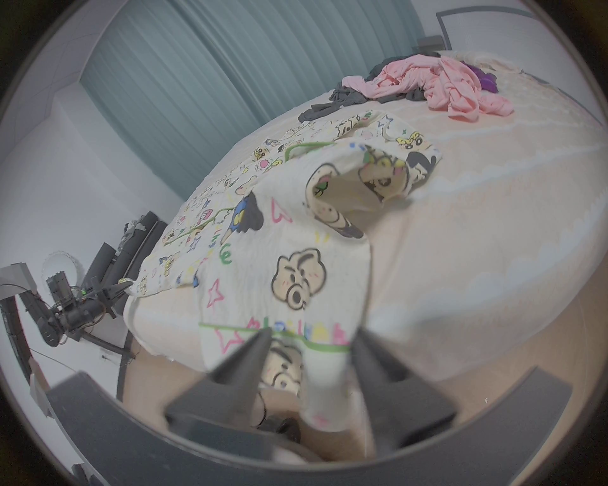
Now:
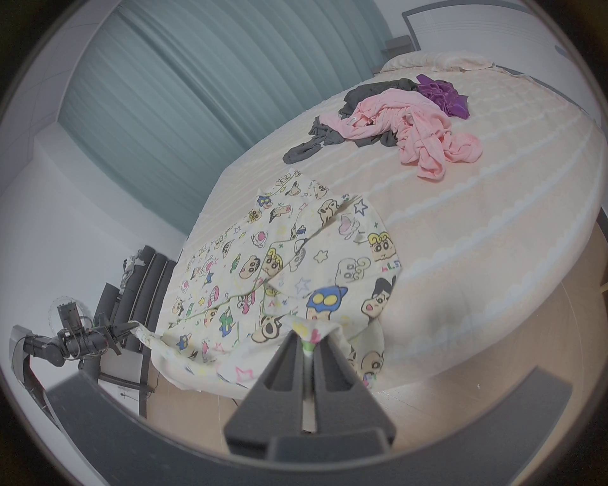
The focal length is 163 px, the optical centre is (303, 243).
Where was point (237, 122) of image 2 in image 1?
[258, 97]
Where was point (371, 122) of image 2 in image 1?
[397, 83]
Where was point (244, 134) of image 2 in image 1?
[264, 110]
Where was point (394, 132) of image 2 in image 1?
[421, 85]
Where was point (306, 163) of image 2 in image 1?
[323, 118]
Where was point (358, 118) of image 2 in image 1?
[383, 78]
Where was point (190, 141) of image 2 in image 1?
[208, 111]
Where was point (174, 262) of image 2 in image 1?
hidden
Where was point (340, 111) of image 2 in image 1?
[365, 80]
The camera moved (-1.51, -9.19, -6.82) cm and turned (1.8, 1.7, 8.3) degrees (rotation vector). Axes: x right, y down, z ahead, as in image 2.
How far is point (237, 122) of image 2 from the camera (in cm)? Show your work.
Match in image 1: (258, 97)
Lens distortion: too large to triangulate
Depth ≈ 123.5 cm
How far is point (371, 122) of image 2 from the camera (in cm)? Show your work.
Match in image 1: (397, 83)
Lens distortion: too large to triangulate
Depth ≈ 35.1 cm
